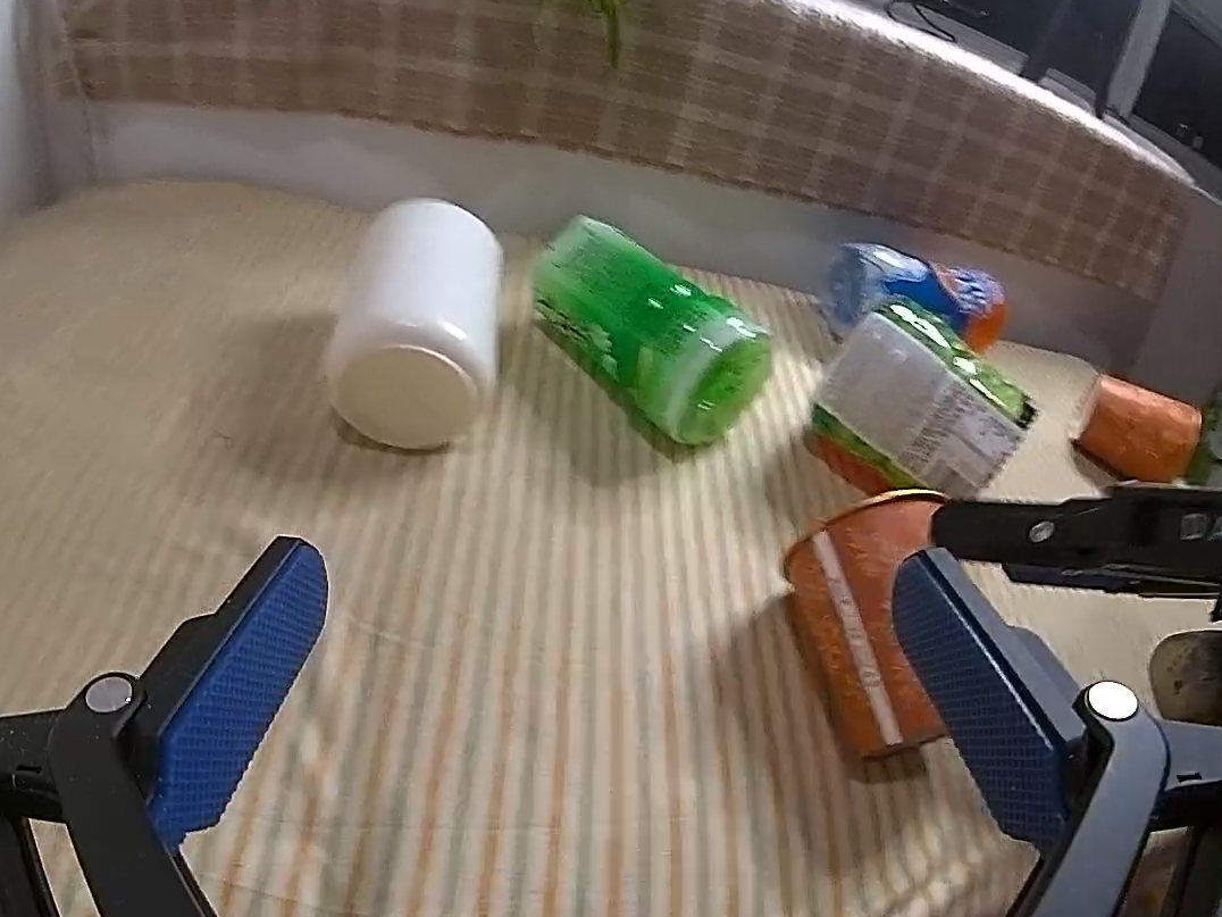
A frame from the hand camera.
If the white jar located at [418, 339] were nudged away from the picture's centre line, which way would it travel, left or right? left
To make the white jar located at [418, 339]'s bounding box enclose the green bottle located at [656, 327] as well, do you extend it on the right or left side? right
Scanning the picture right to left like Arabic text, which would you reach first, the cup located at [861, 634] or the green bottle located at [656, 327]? the cup
